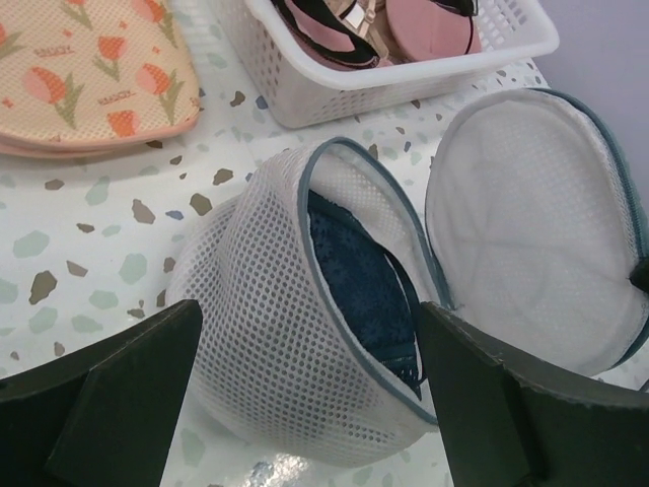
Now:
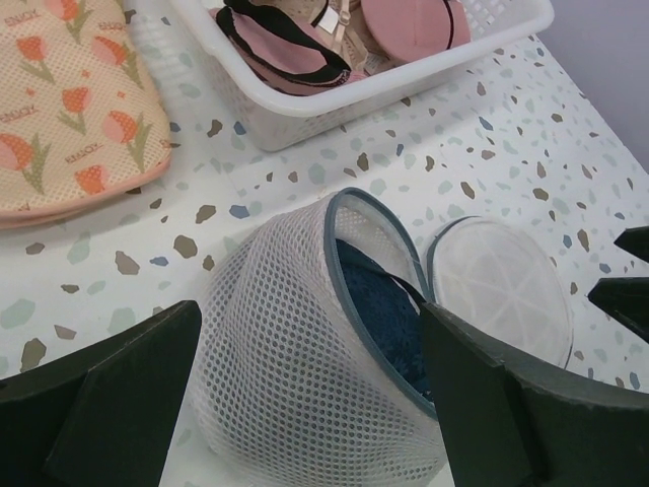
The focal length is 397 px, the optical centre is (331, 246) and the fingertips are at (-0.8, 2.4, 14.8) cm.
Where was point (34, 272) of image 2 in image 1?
[52, 207]
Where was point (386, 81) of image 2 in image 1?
[407, 72]
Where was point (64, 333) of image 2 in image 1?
[76, 269]
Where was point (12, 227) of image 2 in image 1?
[36, 158]
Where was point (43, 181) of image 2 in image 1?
[75, 117]
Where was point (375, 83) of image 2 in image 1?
[398, 72]
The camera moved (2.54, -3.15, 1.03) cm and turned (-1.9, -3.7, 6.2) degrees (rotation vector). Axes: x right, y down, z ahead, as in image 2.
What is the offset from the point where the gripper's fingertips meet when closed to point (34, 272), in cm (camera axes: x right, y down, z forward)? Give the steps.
Same point in image 1: (52, 207)
Lens distortion: small
With the camera's turn undone = (52, 207) rotated by (1.9, 3.7, -6.2) degrees = (85, 223)
Disparity in x = 85 - 34 = 51 px
Pixels from centre = 85 - 331 = -246 px
Depth = (focal length · move right - pixels from centre · move ahead) / disparity = (397 · 2.54 - (-246) · 1.03) / 51 = (1008.38 - (-253.38)) / 51 = 1261.76 / 51 = 24.7 cm
Right of the camera ≈ -18.7 cm
Down from the camera ≈ 1.6 cm
Offset = (right, down, depth) - fingertips = (-18.7, 1.6, 24.7) - (-0.8, 2.4, 14.8) = (-17.9, -0.8, 9.9) cm
Between the fingers? no
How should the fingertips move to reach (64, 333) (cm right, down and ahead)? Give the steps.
Same point in image 1: (76, 269)
Lens distortion: small
With the camera's turn undone = (76, 269) rotated by (1.9, 3.7, -6.2) degrees = (114, 280)
Disparity in y = 280 - 333 = -53 px
Pixels from centre = 280 - 246 = 34 px
Depth = (focal length · move down - pixels from centre · move ahead) / disparity = (397 · (-3.15) - 34 · 1.03) / (-53) = (-1250.55 - 35.02) / (-53) = -1285.57 / (-53) = 24.3 cm
Right of the camera ≈ -16.6 cm
Down from the camera ≈ 5.4 cm
Offset = (right, down, depth) - fingertips = (-16.6, 5.4, 24.3) - (-0.8, 2.4, 14.8) = (-15.8, 3.0, 9.5) cm
Between the fingers? no
